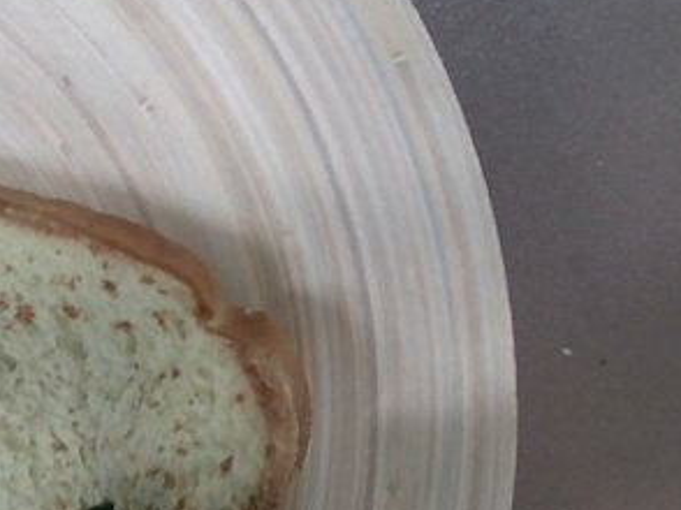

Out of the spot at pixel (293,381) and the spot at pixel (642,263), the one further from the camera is the spot at pixel (642,263).
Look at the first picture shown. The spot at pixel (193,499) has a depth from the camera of 0.143 m.
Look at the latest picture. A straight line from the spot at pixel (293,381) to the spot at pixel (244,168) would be 0.037 m long.
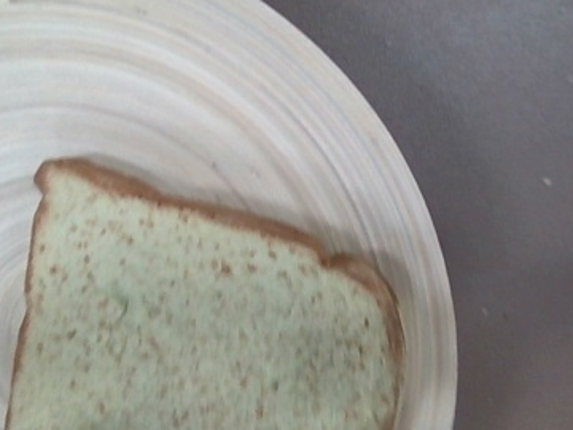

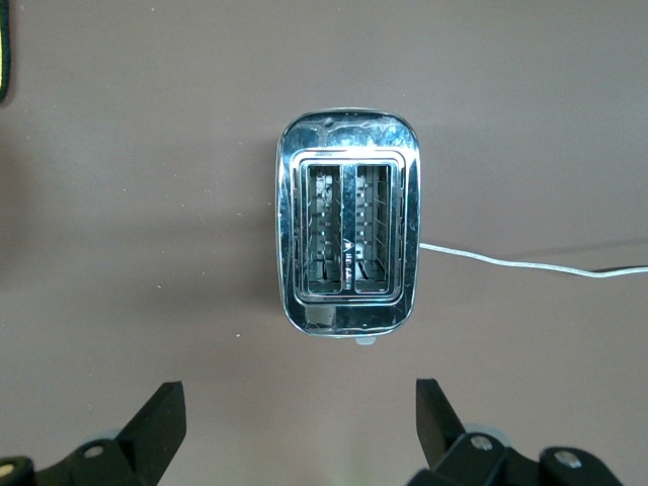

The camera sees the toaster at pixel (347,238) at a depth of 0.426 m.
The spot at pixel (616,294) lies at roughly 0.621 m from the camera.
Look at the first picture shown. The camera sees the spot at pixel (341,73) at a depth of 0.148 m.
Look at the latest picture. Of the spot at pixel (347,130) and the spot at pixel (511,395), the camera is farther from the spot at pixel (511,395).
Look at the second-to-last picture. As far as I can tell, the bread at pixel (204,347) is 0.205 m from the camera.
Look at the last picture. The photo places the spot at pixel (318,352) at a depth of 0.636 m.
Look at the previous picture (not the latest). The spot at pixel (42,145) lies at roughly 0.225 m from the camera.
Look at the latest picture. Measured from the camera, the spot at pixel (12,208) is 0.582 m away.
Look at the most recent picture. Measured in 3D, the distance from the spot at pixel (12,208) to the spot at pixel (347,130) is 0.530 m.
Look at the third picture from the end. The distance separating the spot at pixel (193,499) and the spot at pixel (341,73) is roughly 0.073 m.
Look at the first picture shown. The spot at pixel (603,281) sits 0.192 m from the camera.
